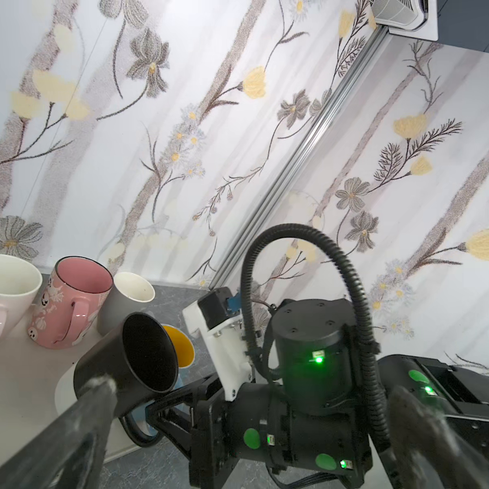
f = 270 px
What's the camera's distance to the black mug @ (108,359) (inches)? Roughly is fine. Say it as you would aloud.
=> Eleven inches
How far do I need to slide sideways to line up with the black mug @ (108,359) (inches)? Roughly is fine. Say it as you would aloud.
=> Five inches left
